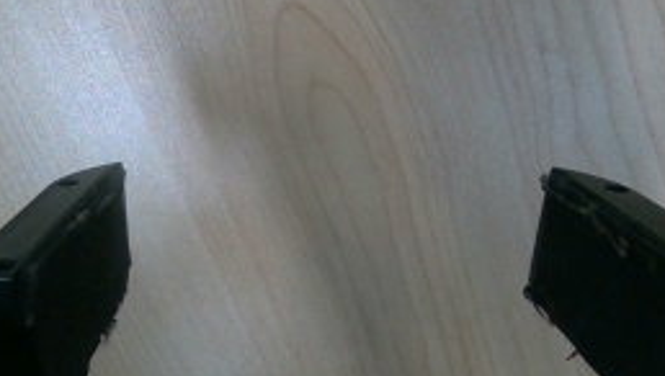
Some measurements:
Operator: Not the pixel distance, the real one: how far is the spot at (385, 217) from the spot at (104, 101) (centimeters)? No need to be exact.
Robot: ~8cm.
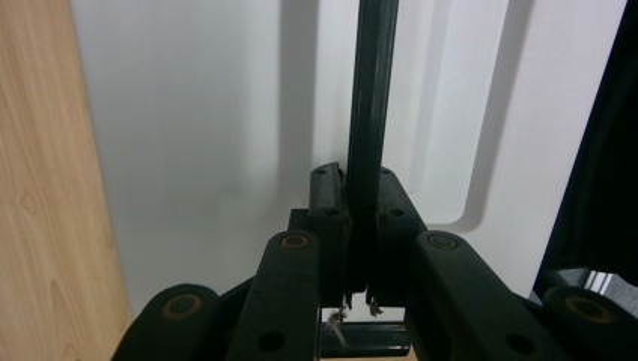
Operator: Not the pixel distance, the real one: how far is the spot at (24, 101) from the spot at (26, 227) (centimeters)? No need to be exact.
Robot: ~11cm.
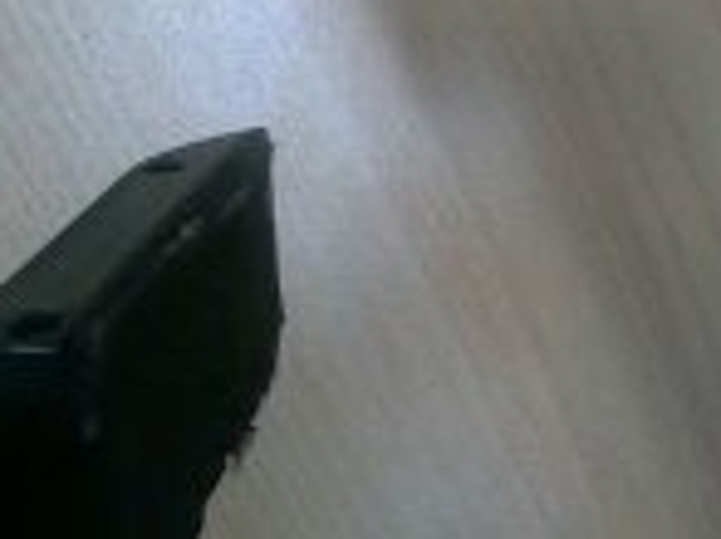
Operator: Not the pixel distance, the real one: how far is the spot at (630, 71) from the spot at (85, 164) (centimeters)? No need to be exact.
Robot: ~8cm.
